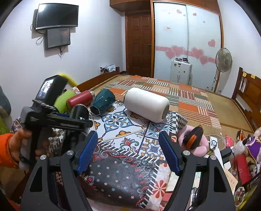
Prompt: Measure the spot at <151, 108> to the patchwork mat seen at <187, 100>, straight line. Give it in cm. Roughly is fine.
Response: 73 cm.

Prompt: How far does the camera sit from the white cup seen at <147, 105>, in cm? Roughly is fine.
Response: 28 cm.

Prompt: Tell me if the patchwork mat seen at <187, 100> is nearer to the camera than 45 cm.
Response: No.

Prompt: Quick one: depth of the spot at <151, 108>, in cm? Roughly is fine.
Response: 27 cm.

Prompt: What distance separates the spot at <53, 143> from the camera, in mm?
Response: 223 mm.

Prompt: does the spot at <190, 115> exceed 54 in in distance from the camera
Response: No.

